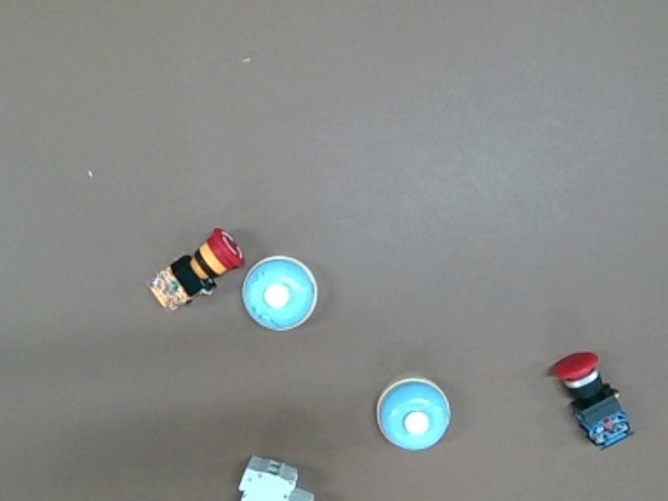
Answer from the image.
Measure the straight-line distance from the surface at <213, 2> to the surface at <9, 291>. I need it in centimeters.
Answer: ~30.6cm.
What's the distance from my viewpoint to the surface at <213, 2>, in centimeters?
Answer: ~58.5cm.
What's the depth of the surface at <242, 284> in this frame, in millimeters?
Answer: ~590mm.
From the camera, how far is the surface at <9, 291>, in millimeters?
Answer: ~597mm.
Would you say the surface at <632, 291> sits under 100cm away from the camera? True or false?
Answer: True.
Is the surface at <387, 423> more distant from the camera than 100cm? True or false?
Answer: False.
